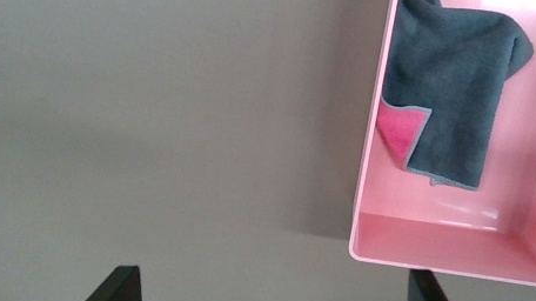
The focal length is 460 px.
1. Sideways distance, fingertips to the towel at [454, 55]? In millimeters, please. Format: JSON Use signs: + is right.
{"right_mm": 176}
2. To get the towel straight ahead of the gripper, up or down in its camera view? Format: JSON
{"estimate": "up"}
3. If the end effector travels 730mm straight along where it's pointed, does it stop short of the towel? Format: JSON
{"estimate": false}
